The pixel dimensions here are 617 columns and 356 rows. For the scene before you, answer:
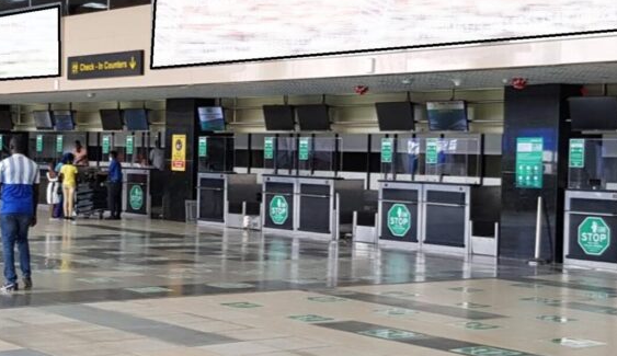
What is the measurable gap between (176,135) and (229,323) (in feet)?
48.8

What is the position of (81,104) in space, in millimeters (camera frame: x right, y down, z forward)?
(-6525, -2109, 29859)

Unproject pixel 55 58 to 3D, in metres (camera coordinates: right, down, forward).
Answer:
(-5.85, -2.76, 23.91)

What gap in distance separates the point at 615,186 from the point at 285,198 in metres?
6.60

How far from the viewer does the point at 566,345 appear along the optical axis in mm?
8942

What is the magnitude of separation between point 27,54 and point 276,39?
886 cm

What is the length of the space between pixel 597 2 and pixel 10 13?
15882 millimetres

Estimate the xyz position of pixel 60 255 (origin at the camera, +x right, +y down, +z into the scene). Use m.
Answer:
(-3.61, 1.14, 15.17)

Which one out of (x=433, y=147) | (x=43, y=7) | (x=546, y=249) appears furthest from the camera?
(x=43, y=7)

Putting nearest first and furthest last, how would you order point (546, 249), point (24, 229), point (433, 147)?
point (24, 229), point (546, 249), point (433, 147)

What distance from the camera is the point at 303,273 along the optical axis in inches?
551

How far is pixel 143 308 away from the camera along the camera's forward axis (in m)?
10.3

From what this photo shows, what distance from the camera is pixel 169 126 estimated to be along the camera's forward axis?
79.6 ft

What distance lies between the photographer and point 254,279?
13.0m

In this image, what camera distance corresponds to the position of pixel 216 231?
69.2ft

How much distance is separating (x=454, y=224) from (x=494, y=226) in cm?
78

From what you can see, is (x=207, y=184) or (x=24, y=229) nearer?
(x=24, y=229)

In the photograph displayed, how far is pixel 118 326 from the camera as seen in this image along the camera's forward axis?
9098 mm

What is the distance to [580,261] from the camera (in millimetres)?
16310

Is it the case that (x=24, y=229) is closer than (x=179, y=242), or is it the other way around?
(x=24, y=229)

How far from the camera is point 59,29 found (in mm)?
23770

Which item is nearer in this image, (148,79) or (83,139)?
(148,79)

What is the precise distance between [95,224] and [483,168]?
27.4ft
